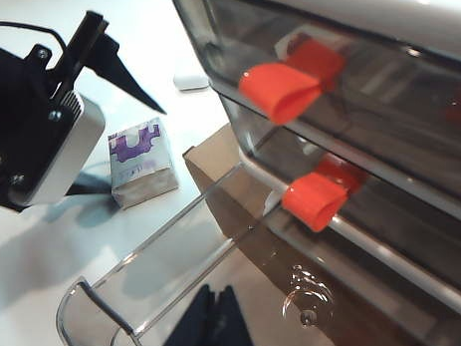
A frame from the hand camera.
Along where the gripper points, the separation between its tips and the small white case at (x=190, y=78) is thirty-eight centimetres.
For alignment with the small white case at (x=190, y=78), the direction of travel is left.
